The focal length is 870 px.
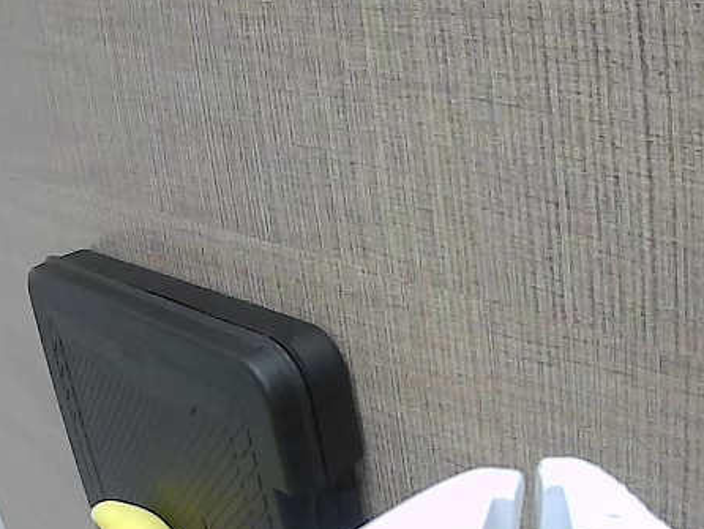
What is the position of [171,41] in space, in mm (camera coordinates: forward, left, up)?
(189, 43, 51)

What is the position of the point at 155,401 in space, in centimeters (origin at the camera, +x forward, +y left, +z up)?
(20.7, 5.0, -3.3)

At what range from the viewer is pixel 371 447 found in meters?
0.183

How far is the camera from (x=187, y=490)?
0.695 feet

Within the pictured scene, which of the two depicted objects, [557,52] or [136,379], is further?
[136,379]

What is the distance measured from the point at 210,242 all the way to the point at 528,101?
0.099 meters

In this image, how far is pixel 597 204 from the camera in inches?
4.82

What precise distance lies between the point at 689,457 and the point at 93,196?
18.1cm

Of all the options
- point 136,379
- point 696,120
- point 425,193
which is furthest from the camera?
point 136,379

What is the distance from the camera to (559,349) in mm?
136

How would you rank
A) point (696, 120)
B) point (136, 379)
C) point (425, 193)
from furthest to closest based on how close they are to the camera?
point (136, 379)
point (425, 193)
point (696, 120)

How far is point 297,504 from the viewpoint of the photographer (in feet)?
0.586

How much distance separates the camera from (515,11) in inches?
4.77

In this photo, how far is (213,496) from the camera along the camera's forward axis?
0.659 ft

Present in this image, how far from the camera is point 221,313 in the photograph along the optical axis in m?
0.189

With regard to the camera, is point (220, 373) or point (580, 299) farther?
point (220, 373)

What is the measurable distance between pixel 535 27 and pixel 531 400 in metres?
0.063

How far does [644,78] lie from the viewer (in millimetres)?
109

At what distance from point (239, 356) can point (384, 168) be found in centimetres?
5.0

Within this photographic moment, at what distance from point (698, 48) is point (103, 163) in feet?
0.567

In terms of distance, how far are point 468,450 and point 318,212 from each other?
54mm

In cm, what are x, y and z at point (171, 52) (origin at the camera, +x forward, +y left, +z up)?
(19.1, 4.3, 4.9)

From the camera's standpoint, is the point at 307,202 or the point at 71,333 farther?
the point at 71,333
